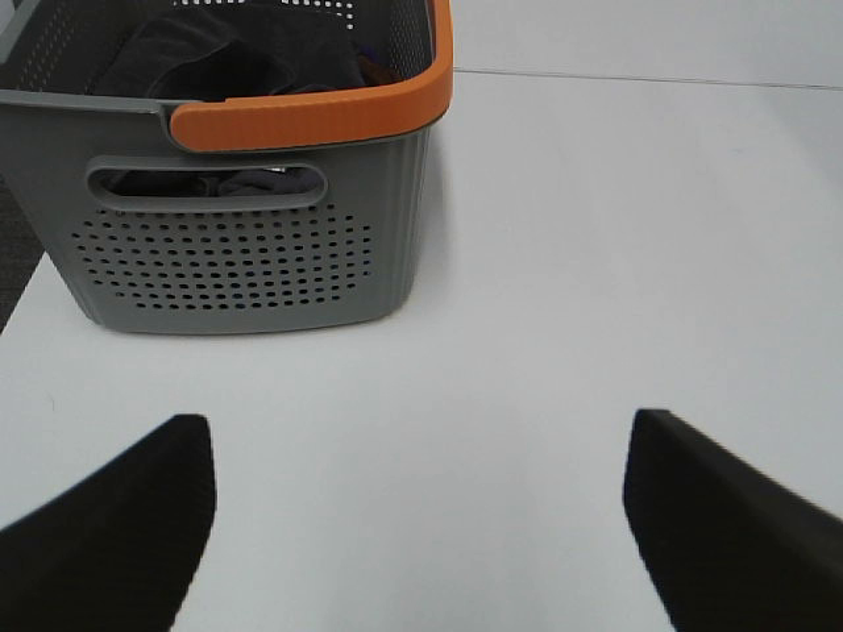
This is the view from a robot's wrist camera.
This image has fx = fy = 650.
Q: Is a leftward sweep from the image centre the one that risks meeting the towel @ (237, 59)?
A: yes
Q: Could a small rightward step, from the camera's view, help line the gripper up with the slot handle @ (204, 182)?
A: no
